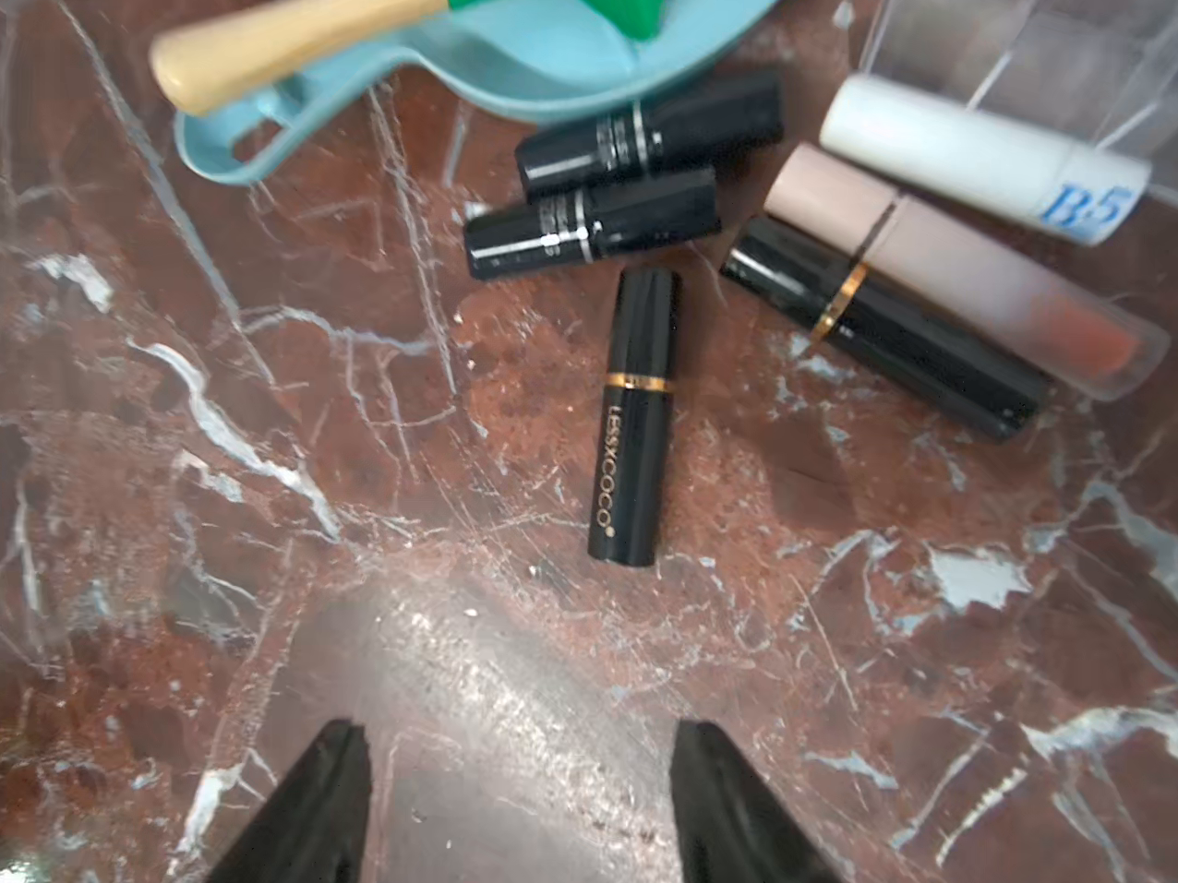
Operator: Give the depth of the black gold-banded lipstick @ column 644, row 323 relative to the camera.
Robot: 174 mm
Operator: Give the depth of the blue scoop @ column 528, row 53 relative to the camera.
Robot: 205 mm
Operator: How wide does the black gold-banded lipstick @ column 644, row 323 measure?
Robot: 18 mm
